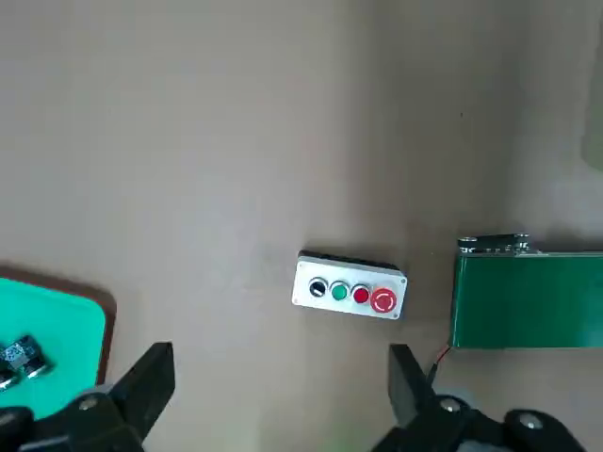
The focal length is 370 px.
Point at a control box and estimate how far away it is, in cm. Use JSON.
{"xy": [350, 287], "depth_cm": 55.6}
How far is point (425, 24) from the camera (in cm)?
54.8
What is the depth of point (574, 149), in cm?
58.4
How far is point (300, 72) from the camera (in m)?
0.562
